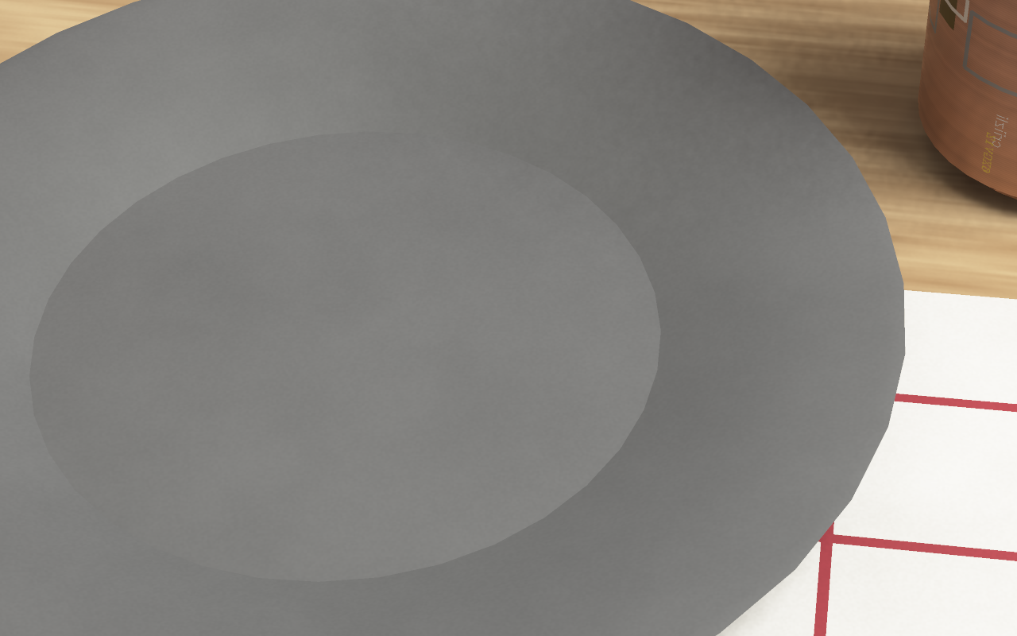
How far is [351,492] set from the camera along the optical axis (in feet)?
1.37

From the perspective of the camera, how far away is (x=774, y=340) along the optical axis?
0.43 m

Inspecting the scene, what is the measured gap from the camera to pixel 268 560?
1.330 ft

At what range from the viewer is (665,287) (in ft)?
1.48

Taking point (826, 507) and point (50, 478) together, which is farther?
point (50, 478)

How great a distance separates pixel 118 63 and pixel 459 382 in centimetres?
12.2

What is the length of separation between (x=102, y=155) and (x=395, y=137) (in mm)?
64

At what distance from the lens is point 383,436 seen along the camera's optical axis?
42.6cm

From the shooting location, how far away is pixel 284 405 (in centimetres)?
43.3

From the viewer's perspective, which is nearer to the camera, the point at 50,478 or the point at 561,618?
the point at 561,618

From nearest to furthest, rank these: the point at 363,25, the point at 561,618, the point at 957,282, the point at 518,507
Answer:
the point at 561,618, the point at 518,507, the point at 957,282, the point at 363,25

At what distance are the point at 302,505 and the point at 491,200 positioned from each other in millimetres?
92

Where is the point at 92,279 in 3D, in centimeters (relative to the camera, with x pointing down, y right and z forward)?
(-0.8, -8.7, 46.1)

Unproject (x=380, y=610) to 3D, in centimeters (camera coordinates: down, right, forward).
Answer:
(5.2, -2.3, 39.1)

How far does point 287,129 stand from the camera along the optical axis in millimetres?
492

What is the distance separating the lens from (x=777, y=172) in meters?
0.46

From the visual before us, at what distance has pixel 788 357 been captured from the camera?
1.398 ft

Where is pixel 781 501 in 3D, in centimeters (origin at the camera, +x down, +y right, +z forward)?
(3.3, 4.9, 39.7)

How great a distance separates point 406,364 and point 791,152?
0.311ft

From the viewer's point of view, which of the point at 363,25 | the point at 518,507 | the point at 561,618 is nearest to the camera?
the point at 561,618

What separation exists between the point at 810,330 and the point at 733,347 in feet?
0.05

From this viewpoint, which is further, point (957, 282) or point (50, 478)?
point (957, 282)

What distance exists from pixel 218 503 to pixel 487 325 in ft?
0.22
